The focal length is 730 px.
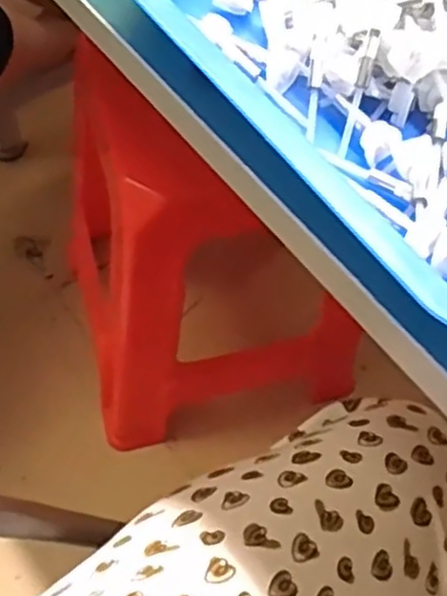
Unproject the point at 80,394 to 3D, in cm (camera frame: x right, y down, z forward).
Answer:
(-19.8, 13.4, 102.3)

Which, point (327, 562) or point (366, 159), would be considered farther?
point (327, 562)

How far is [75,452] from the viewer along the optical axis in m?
0.999

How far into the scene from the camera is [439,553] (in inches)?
19.40

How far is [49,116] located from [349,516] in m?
0.988

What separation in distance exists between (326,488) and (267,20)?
11.65 inches

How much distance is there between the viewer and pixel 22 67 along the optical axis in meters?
1.171

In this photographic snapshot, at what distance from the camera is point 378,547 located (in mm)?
466

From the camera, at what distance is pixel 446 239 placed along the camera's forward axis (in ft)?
0.941

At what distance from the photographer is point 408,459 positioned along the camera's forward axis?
517 millimetres

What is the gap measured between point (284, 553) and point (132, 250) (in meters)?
0.331

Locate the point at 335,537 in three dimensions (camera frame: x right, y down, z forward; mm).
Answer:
(70, 150, 460)

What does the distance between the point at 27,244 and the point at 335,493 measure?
818 millimetres

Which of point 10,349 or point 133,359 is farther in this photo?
point 10,349

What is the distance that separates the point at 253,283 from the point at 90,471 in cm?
36.8

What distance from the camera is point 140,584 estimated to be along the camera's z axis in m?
0.434

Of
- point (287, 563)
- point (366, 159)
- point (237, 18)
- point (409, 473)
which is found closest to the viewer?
point (366, 159)

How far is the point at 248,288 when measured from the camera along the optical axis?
44.61 inches

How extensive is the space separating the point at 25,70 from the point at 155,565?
94.4 cm

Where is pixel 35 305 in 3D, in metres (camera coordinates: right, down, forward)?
(-0.283, 0.011, 1.110)

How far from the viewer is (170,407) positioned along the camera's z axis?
922 mm

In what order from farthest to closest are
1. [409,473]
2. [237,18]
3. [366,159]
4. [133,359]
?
[133,359] → [409,473] → [237,18] → [366,159]

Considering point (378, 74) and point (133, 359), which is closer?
point (378, 74)
